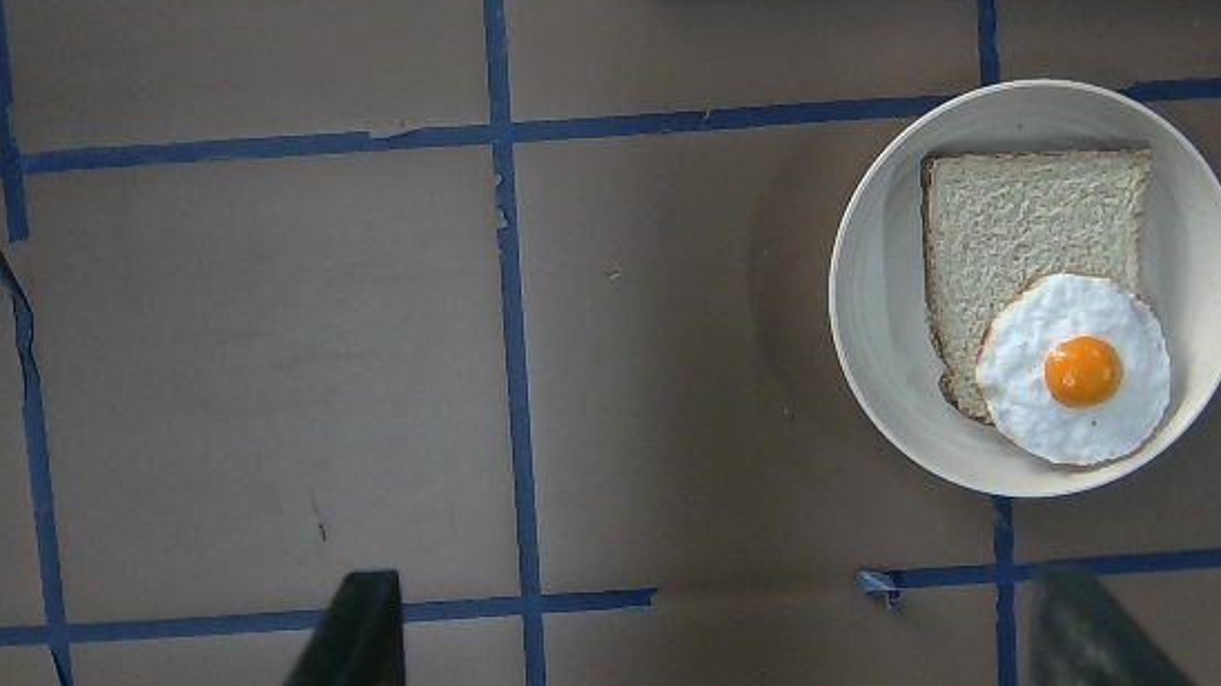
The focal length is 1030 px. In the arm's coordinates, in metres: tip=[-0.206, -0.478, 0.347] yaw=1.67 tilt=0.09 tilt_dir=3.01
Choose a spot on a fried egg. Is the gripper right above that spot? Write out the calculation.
Fried egg: pixel (1075, 366)
Spot straight below the gripper: (644, 323)
Gap right in the image: about 0.201 m
Gap up in the image: about -0.021 m
Image right, in the arm's axes = (cos(yaw), sin(yaw)) = (cos(1.67), sin(1.67)) = (-0.099, 0.995)
Image up, in the arm's axes = (-sin(yaw), cos(yaw)) = (-0.995, -0.099)
Move = gap right * image right + gap up * image up = 0.201 * (-0.099, 0.995) + (-0.021) * (-0.995, -0.099) = (0.001, 0.202) m
Target = tip + move = (-0.206, -0.478) + (0.001, 0.202) = (-0.205, -0.276) m
Length of the move = sqrt(0.001^2 + 0.202^2) = 0.202 m
Lined up (within 0.02 m)? 0.202 >= 0.02, so no
